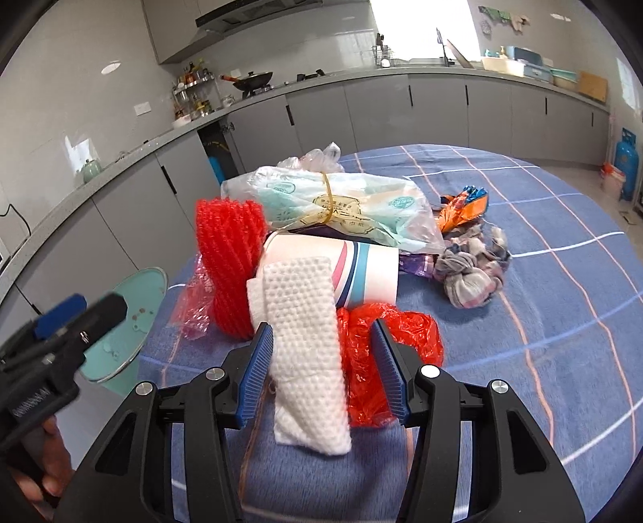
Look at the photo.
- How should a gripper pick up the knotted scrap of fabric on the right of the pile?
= Pinch it gently around the knot.
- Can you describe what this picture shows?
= Robot grippers face a pile of plastic bags, wrappers and cloths on a round table with a blue cloth, in a kitchen with a curved run of grey cabinets.
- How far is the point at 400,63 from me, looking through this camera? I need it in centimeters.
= 147.8
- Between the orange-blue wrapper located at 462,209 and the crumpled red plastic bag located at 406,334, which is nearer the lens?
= crumpled red plastic bag
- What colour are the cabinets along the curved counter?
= The cabinets are grey.
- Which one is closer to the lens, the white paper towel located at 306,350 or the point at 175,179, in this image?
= white paper towel located at 306,350
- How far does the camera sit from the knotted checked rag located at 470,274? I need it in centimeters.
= 14.4
